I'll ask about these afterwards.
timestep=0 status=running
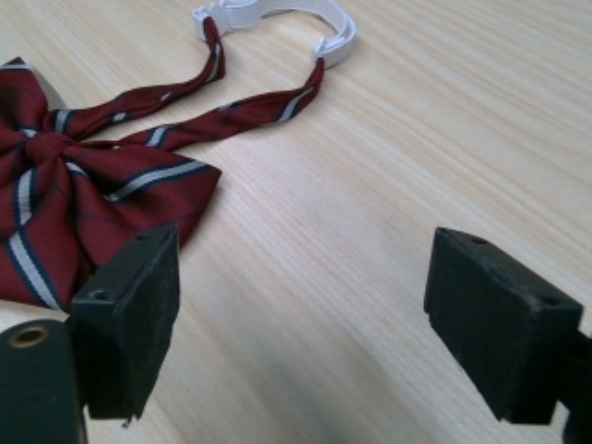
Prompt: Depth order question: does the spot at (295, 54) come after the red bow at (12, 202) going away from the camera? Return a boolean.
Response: true

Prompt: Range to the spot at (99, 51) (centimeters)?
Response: 19.0 centimetres

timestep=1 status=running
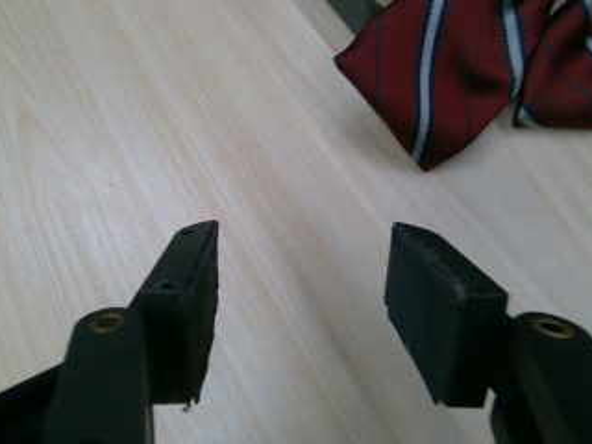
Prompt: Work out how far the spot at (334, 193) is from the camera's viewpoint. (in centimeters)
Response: 17.7 centimetres

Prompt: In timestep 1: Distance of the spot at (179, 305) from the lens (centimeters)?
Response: 6.9 centimetres

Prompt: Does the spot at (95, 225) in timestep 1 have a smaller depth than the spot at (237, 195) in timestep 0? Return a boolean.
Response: false

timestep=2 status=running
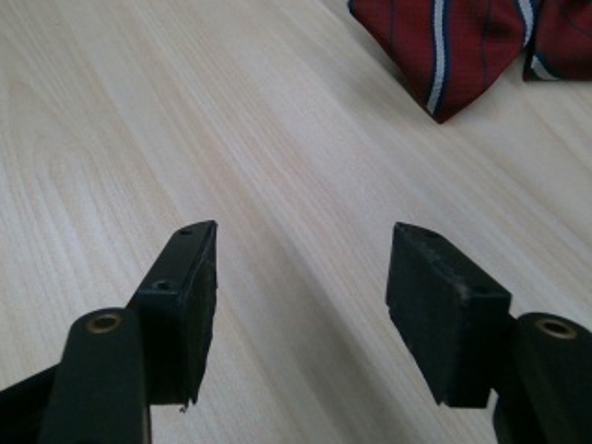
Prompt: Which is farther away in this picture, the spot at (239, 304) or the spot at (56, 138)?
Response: the spot at (56, 138)

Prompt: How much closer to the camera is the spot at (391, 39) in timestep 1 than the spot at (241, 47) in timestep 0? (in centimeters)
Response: 4.5 centimetres

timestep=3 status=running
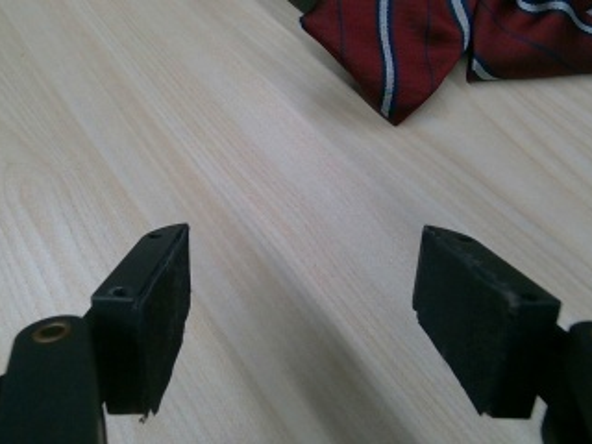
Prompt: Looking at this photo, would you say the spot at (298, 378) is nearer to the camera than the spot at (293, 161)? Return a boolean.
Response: true

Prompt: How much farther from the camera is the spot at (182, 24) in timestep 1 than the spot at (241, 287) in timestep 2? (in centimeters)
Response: 4.9 centimetres

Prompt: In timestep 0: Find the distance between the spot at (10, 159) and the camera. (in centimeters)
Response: 14.1 centimetres

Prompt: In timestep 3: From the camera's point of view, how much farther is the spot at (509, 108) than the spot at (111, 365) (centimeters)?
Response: 12.0 centimetres

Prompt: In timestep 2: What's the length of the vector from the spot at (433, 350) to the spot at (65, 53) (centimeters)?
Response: 20.6 centimetres

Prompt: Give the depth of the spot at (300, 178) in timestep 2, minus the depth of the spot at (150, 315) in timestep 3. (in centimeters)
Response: 9.4 centimetres

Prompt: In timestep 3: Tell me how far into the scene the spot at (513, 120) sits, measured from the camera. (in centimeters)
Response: 18.4 centimetres

